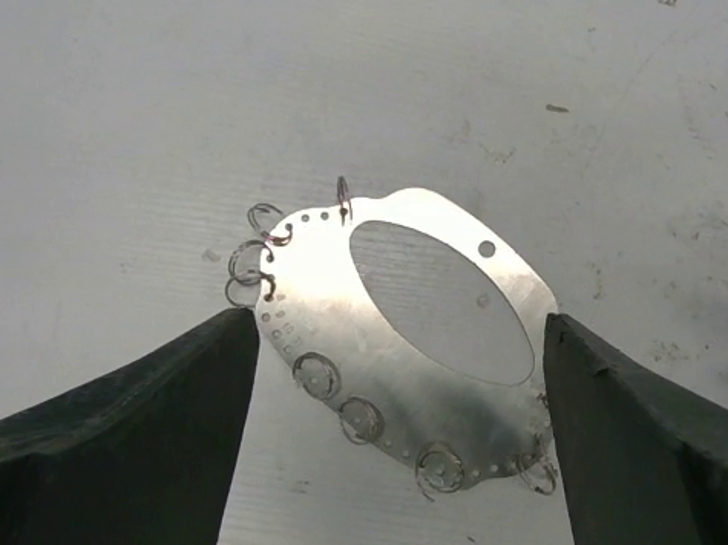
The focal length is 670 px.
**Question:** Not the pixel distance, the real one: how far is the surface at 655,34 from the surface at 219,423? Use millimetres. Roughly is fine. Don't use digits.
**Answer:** Three hundred thirty-one millimetres.

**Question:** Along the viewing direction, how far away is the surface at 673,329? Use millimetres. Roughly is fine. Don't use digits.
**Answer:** Three hundred thirty-four millimetres.

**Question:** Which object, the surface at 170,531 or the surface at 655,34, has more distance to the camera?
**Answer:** The surface at 655,34.

